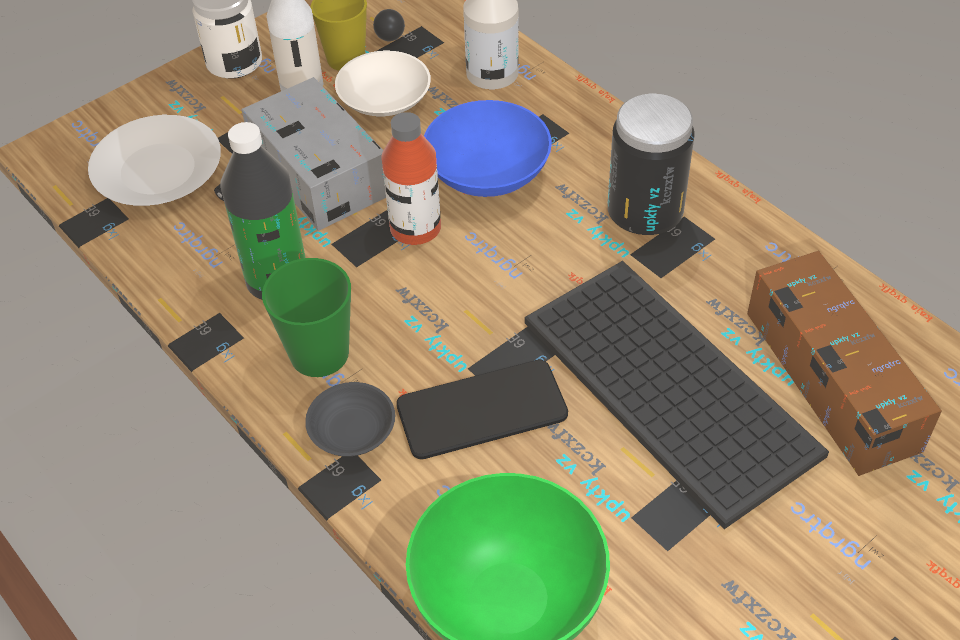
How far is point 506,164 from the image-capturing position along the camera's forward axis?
1440 millimetres

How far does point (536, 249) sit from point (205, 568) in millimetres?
800

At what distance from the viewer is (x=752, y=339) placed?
1.273 meters

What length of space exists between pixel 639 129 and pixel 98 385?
3.782 ft

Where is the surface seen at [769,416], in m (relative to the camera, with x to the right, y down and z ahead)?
(0.275, 0.092, 1.192)

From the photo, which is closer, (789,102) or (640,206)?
(640,206)

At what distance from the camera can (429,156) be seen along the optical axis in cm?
129.3

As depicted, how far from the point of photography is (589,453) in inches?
46.91

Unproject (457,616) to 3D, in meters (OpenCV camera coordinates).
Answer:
(-0.019, 0.255, 1.079)

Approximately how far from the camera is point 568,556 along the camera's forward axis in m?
1.099

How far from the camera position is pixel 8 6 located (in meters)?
2.724

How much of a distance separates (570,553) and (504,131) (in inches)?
21.97

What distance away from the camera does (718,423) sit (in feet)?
3.912

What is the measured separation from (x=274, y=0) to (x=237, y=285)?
345 millimetres

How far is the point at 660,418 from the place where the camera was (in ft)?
3.930

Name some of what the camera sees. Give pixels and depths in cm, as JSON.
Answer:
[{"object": "cup", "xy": [341, 29], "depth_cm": 150.1}]

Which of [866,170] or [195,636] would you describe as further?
[866,170]

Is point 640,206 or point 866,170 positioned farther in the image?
point 866,170
